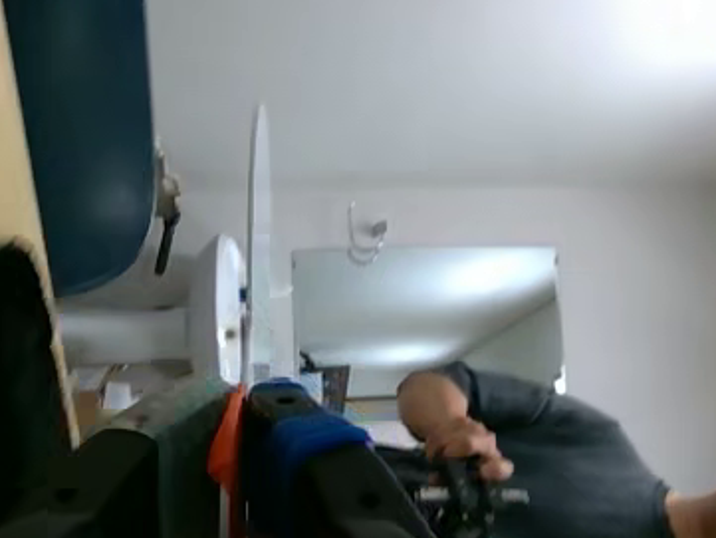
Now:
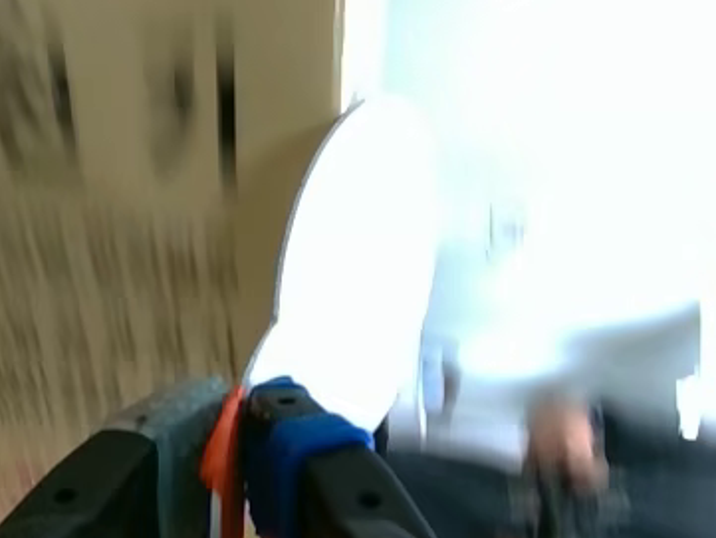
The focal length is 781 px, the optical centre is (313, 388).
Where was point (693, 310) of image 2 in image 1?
[549, 290]
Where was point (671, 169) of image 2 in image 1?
[510, 158]
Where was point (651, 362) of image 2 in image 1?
[515, 341]
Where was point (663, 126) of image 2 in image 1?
[496, 118]
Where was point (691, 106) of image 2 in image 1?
[518, 98]
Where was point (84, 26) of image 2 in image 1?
out of view
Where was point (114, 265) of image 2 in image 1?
out of view
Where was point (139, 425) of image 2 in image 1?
on the gripper
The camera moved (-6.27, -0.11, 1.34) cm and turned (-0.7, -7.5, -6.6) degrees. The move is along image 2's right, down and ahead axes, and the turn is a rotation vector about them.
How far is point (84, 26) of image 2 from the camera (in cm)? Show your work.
Match in image 1: out of view, so can't triangulate
Depth ≈ 12.4 cm
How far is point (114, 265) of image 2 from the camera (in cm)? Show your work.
Match in image 1: out of view, so can't triangulate
Depth ≈ 14.5 cm
